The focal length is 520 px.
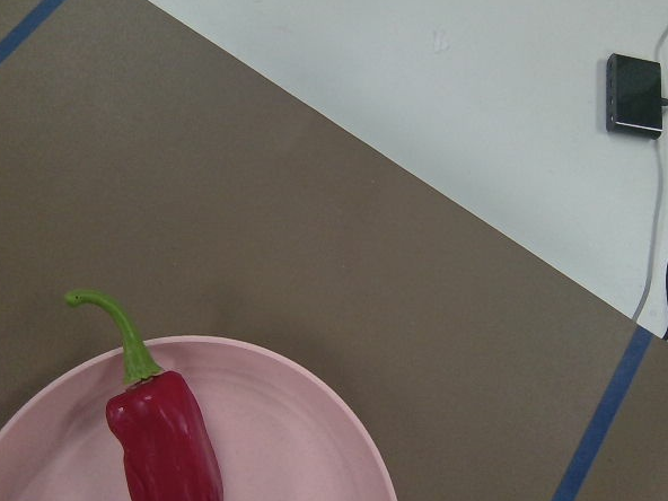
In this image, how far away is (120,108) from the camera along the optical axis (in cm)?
30.2

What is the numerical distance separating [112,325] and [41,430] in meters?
0.059

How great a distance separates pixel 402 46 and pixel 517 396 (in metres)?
0.296

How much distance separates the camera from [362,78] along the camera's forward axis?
428 millimetres

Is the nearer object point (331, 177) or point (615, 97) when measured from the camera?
point (331, 177)

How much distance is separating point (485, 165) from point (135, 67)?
26.4 cm

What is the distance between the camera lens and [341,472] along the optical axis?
9.99 inches

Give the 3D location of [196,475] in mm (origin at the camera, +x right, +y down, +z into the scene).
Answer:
(-60, 98, 225)

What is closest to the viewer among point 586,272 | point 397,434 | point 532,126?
point 397,434

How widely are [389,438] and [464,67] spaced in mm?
312

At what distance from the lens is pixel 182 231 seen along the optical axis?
288 mm

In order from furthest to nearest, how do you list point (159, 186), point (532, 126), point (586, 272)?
point (532, 126) > point (586, 272) > point (159, 186)

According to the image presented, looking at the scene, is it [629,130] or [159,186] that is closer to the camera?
[159,186]

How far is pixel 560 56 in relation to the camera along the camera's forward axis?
1.481ft

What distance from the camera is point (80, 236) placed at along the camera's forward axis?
0.925ft

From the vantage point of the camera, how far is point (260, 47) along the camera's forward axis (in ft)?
1.394

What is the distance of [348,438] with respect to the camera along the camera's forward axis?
0.813 feet

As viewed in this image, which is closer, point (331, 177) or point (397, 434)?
point (397, 434)

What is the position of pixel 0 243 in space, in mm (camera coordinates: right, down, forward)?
(-178, -4, 277)

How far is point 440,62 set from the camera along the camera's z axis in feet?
1.439

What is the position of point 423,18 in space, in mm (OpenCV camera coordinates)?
(76, -196, 448)

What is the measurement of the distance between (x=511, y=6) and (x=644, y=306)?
274mm

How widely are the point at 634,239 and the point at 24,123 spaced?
1.416 ft
